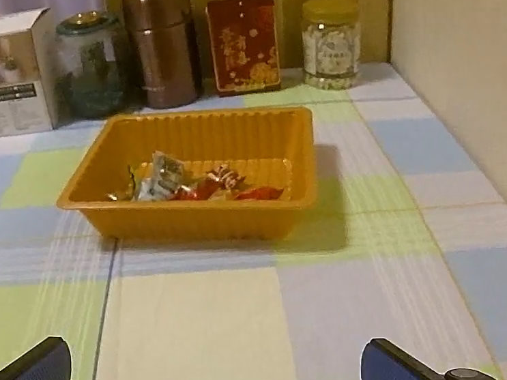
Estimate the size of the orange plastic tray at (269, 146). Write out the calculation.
Actual size: about 26.8 cm
Opposite edges: (69, 181), (315, 172)
Size in the image = sqrt((315 - 69)^2 + (181 - 172)^2) = 246 px
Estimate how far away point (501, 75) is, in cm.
51.8
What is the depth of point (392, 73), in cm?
84.7
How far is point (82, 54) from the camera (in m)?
0.75
